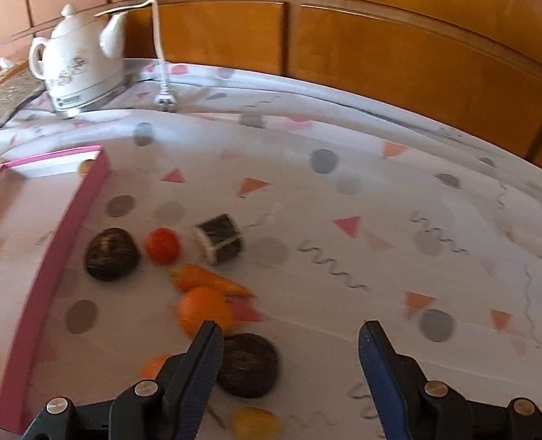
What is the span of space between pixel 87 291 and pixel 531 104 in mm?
539

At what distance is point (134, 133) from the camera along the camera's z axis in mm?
360

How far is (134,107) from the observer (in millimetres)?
438

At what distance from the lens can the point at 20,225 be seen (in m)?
0.272

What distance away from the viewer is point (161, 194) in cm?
30.2

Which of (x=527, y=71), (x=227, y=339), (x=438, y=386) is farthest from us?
(x=527, y=71)

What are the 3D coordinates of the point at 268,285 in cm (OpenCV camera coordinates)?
(-0.2, 5.0, 23.8)

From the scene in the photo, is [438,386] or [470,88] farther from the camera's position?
[470,88]

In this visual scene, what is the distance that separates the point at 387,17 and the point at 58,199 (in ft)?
1.466

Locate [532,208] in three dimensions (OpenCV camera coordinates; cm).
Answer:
(28.6, -1.9, 26.0)

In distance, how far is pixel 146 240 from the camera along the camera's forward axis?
263mm

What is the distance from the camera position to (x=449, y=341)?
20.1 cm

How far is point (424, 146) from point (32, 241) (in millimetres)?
456

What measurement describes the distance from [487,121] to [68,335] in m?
0.523

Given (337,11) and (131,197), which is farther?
(337,11)

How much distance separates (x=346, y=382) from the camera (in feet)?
0.609

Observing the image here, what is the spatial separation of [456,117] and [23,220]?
55.5 cm

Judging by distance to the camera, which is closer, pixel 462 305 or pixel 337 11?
pixel 462 305

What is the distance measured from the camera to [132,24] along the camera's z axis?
0.472 metres

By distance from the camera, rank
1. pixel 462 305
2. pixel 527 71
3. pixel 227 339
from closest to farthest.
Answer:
1. pixel 227 339
2. pixel 462 305
3. pixel 527 71

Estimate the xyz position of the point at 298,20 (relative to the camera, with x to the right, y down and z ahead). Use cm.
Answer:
(3.3, -27.9, 37.5)

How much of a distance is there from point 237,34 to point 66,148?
0.980 feet

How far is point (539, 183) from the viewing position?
12.73 inches
